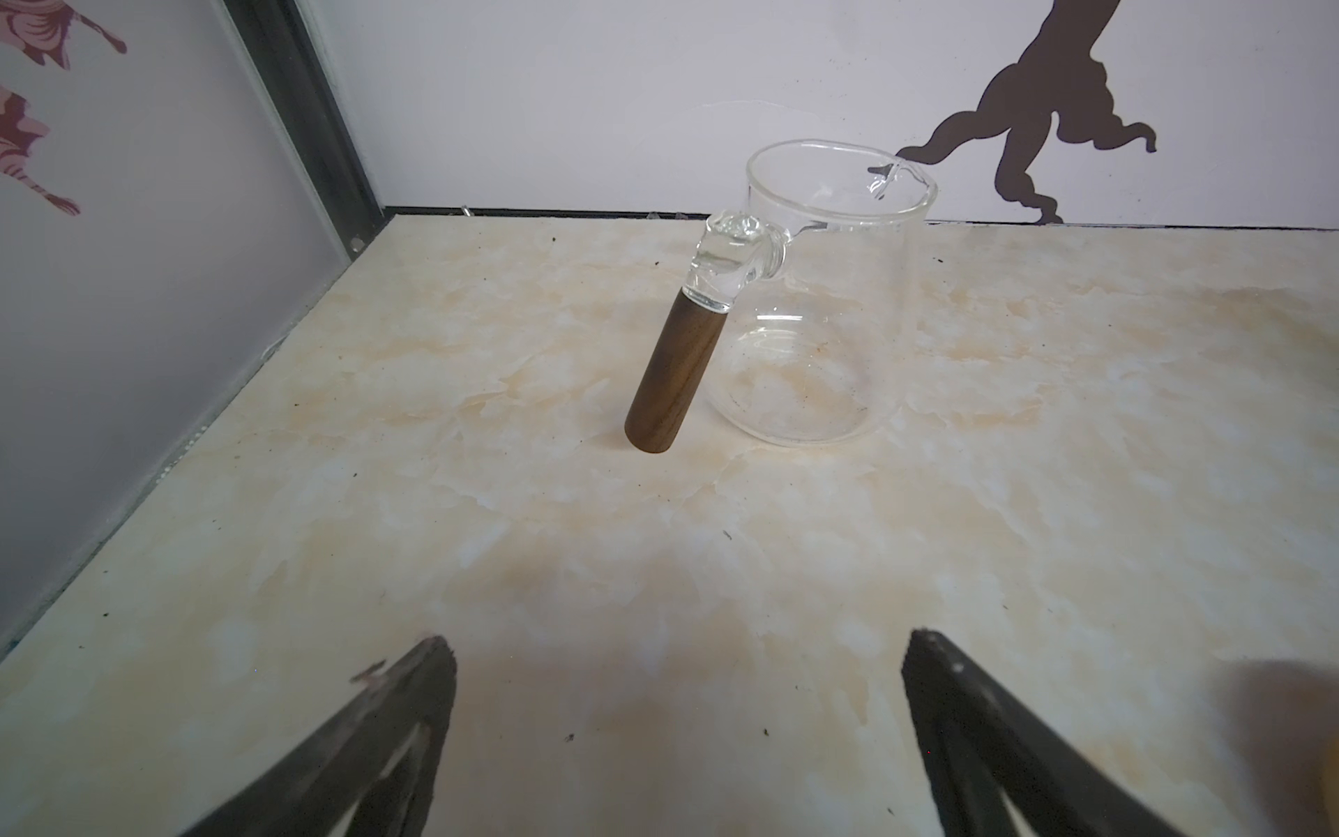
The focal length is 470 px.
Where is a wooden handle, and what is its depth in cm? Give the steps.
Position in the image: (690, 333)
Edges: (641, 449), (702, 306)
Size in the image = sqrt((702 - 641)^2 + (449 - 306)^2) = 155 px
True size: about 6.0 cm
Distance from the camera = focal length * true size / size in the image = 470 * 6.0 / 155 = 18.2 cm
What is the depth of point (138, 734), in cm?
15.0
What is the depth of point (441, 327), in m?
0.29
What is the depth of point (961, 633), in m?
0.17
